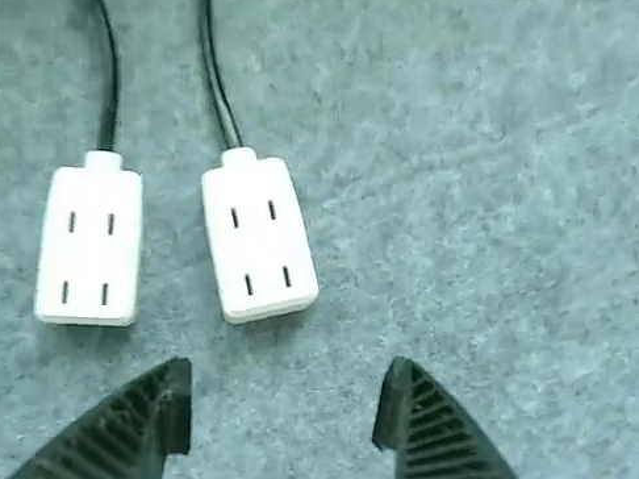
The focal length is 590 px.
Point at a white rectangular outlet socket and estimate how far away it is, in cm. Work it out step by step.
Position in the image: (88, 245)
Edge pixels: (82, 324), (101, 152)
Apparent span = √((101 - 82)² + (324 - 152)²) = 173 px
Physical span ≈ 5.7 cm
Depth = focal length × physical span / apparent span = 590 × 5.7 / 173 = 19.4 cm
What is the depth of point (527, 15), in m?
0.219
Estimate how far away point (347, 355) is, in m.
0.201
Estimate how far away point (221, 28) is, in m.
0.218
